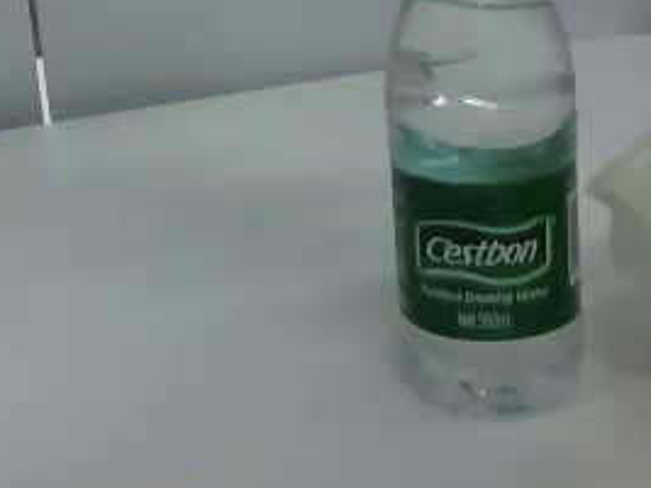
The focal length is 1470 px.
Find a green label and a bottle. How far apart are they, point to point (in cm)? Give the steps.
Green label: at (486, 252), depth ≈ 45.9 cm
Bottle: at (481, 81), depth ≈ 45.0 cm
Offset across the image ≈ 5.3 cm
Depth offset = 45.9 - 45.0 = 0.9 cm
Total distance = √(offset across the image² + depth offset²) = √(5.3² + 0.9²) = 5.4 cm
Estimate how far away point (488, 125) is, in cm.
45.1
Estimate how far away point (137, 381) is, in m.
0.527
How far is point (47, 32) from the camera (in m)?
0.861
